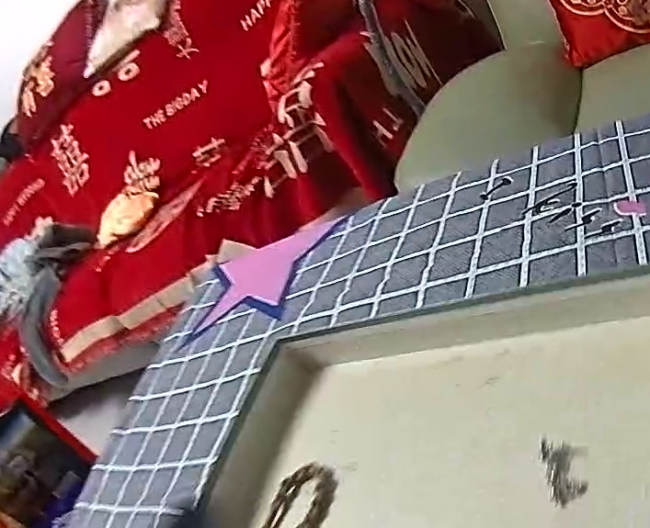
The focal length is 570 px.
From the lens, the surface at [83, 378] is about 182.5 cm away.
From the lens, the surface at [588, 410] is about 24.1 cm away.
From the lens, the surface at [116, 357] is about 170.7 cm away.
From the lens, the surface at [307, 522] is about 29.0 cm away.
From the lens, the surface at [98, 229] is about 203.6 cm away.
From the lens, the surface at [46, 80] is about 193.1 cm away.
